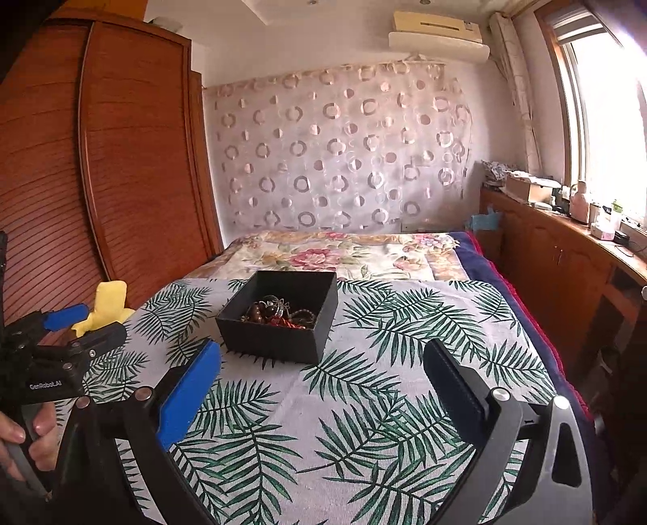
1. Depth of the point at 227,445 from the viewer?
0.183 meters
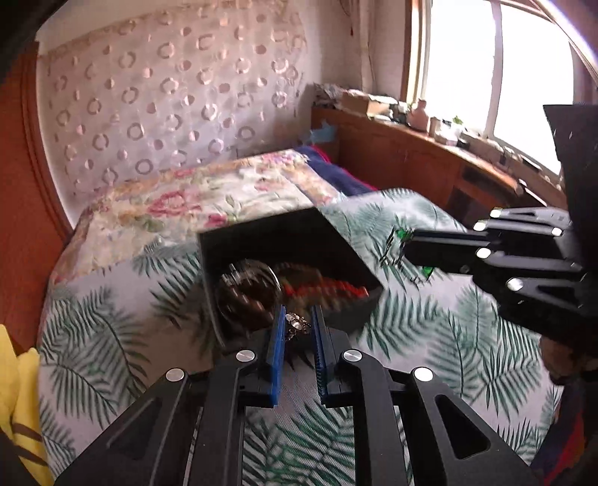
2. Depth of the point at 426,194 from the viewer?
1.238 meters
